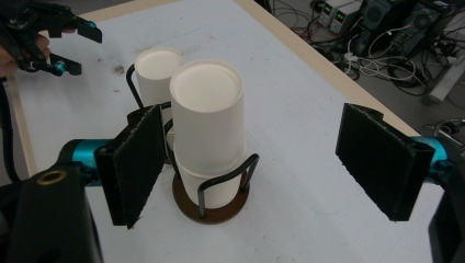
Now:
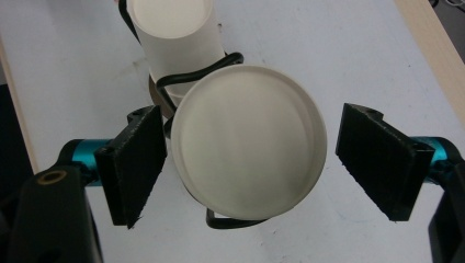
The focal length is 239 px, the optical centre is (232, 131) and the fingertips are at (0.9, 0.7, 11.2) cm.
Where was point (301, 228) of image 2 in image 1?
[285, 228]
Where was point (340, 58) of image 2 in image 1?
[281, 101]
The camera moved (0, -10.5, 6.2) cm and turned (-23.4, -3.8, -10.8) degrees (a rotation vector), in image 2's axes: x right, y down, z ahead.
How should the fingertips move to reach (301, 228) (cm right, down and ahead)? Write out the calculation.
Same point in image 1: (285, 228)
Lens distortion: small
With the camera's turn undone = (285, 228) rotated by (23.4, 3.8, 10.8) degrees = (288, 136)
Shift in y = 136 - 228 = -92 px
Pixels from centre = 136 - 131 = 5 px
Depth = (focal length * move down - pixels from centre * move ahead) / shift = (239 * (-10.5) - 5 * 6.2) / (-92) = (-2509.5 - 31) / (-92) = -2540.5 / (-92) = 27.6 cm
Right of the camera = (x - centre x) * depth / focal length = (301 - 232) * 27.6 / 239 = 8.0 cm
Down from the camera = (y - centre y) * depth / focal length = (228 - 131) * 27.6 / 239 = 11.2 cm
Offset = (right, down, depth) - fingertips = (8.0, 11.2, 27.6) - (0.9, 0.7, 11.2) = (7.1, 10.5, 16.4) cm
Would the fingertips close on that exact spot? no
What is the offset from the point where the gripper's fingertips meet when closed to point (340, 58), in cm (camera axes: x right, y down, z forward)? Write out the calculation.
Same point in image 1: (281, 101)
Lens distortion: small
With the camera's turn undone = (281, 101) rotated by (23.4, 3.8, 10.8) degrees = (322, 3)
Shift in y = 3 - 58 = -55 px
Pixels from centre = 3 - 131 = -128 px
Depth = (focal length * move down - pixels from centre * move ahead) / shift = (239 * (-10.5) - (-128) * 6.2) / (-55) = (-2509.5 - (-793.6)) / (-55) = -1715.9 / (-55) = 31.2 cm
Right of the camera ≈ 14.3 cm
Down from the camera ≈ -9.6 cm
Offset = (right, down, depth) - fingertips = (14.3, -9.6, 31.2) - (0.9, 0.7, 11.2) = (13.4, -10.3, 20.0) cm
Would the fingertips close on that exact spot? no
